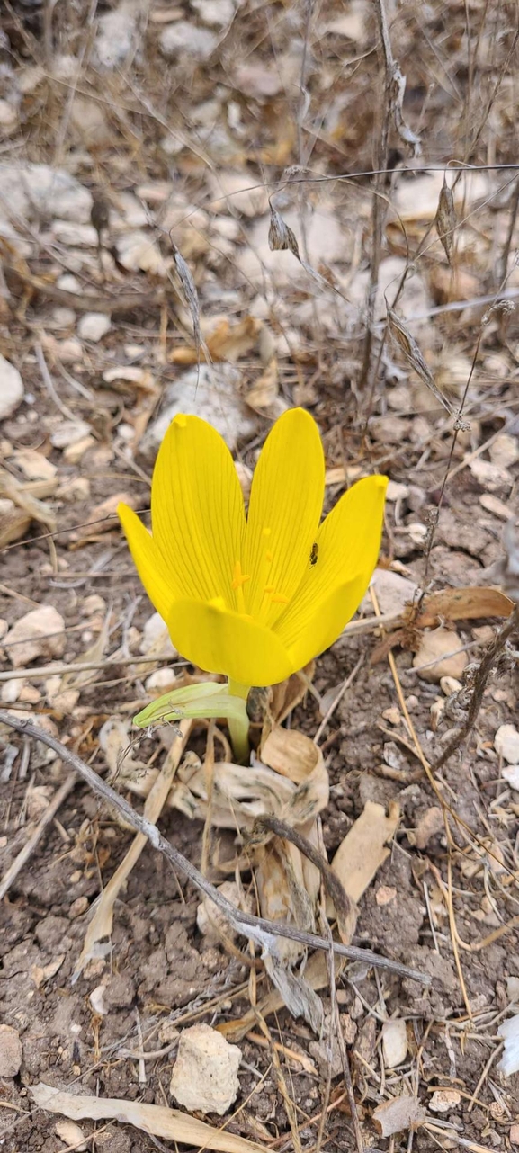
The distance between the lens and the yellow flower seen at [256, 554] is 206 mm.
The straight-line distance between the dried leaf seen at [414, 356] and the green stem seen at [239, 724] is 80 mm.
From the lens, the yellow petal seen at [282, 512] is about 200 mm away.
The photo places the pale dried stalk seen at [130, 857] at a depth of 204 mm.
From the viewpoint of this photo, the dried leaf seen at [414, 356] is 200 mm away.
